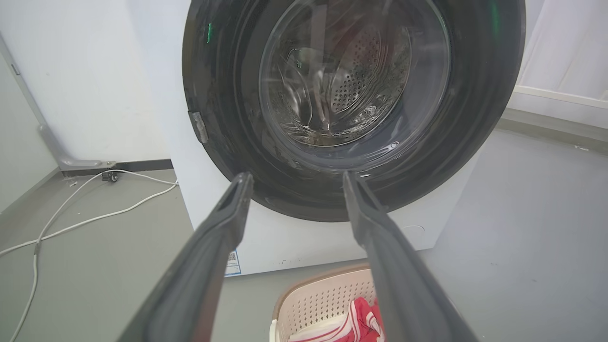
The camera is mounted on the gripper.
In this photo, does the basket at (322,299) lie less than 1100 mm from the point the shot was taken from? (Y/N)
Y
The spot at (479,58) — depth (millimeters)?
about 341 mm
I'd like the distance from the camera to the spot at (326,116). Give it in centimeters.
about 44.1 cm
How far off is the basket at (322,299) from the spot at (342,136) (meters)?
about 0.346 m
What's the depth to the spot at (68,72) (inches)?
about 31.4 in
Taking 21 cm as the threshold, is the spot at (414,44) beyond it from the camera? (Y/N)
Y
